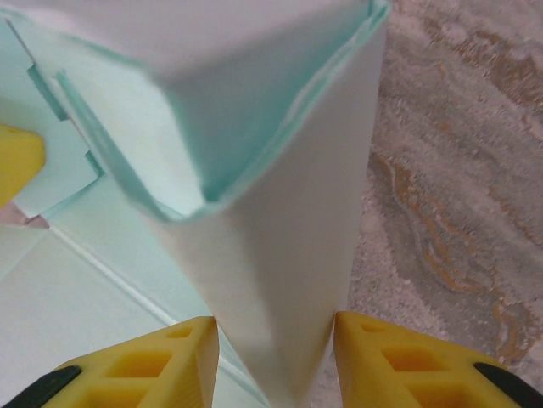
Estimate the distance from the camera to the surface at (474,96). Answer in cm. Answer: About 20.2 cm
At what distance from the camera does the surface at (201,336) appear? Answer in cm. Answer: About 7.8 cm
Estimate the distance from the camera to the surface at (377,295). Answer in cm. Answer: About 19.2 cm
What depth does the camera see the surface at (514,165) at? Answer in cm. Answer: About 19.0 cm
Range to the surface at (331,365)? Answer in cm. Answer: About 18.9 cm
